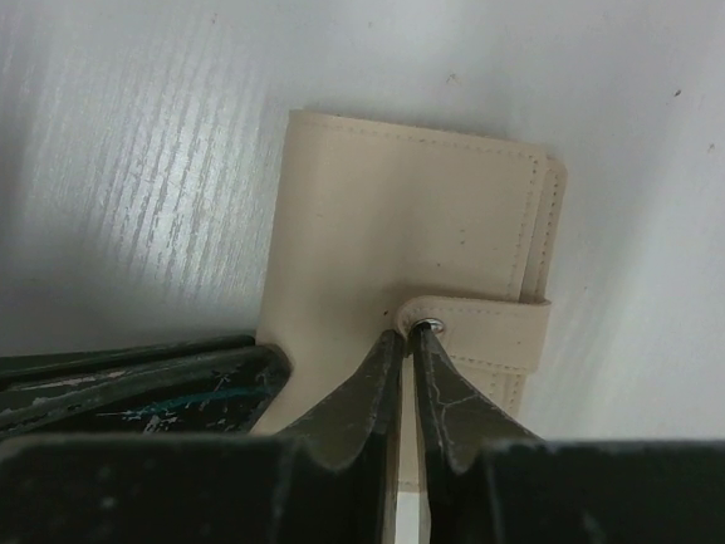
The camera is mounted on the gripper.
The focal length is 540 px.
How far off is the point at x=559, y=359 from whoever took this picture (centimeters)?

About 17.1 cm from the camera.

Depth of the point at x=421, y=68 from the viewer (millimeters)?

Roughly 152 mm.

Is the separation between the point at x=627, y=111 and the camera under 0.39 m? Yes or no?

Yes.

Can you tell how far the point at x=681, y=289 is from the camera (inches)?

Looks like 6.6 in.

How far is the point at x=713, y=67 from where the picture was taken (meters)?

I'd say 0.156 m.

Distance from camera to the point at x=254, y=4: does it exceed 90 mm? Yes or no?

Yes.

